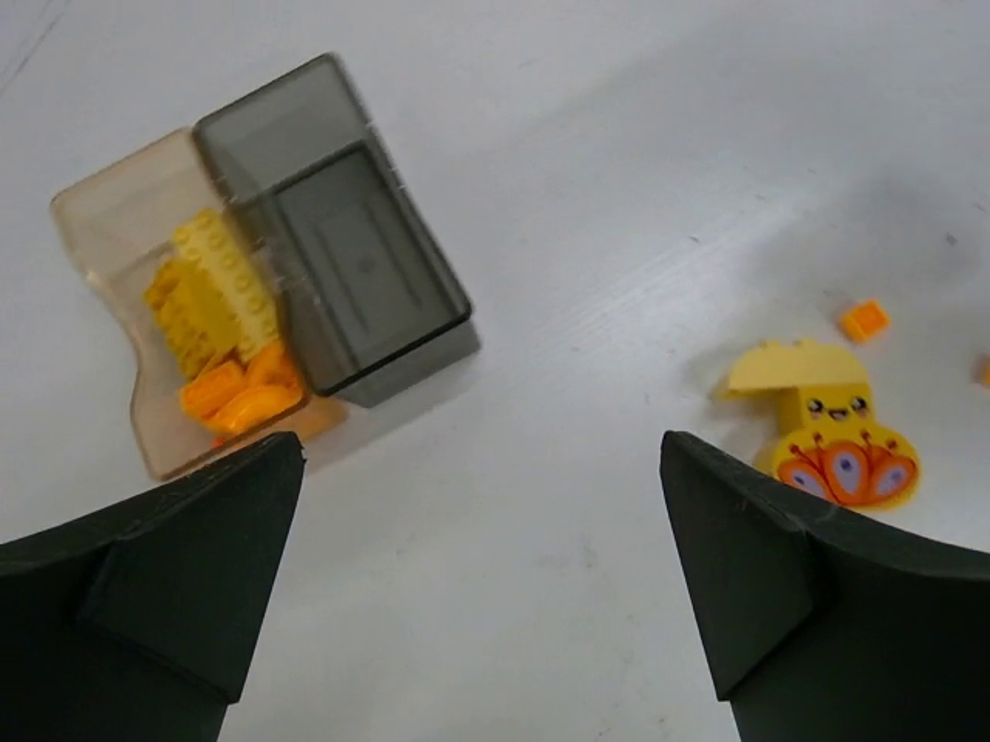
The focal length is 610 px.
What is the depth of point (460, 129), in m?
0.357
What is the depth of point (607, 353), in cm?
32.1
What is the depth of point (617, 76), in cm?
35.4
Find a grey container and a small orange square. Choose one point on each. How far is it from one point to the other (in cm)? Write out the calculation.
Grey container: pixel (376, 308), depth ≈ 33.8 cm
Small orange square: pixel (863, 320), depth ≈ 30.1 cm
Gap in the image plane ≈ 25.2 cm
Depth gap = 33.8 − 30.1 = 3.7 cm
Straight-line distance = √(gap in the image plane² + depth gap²) = √(25.2² + 3.7²) = 25.5 cm
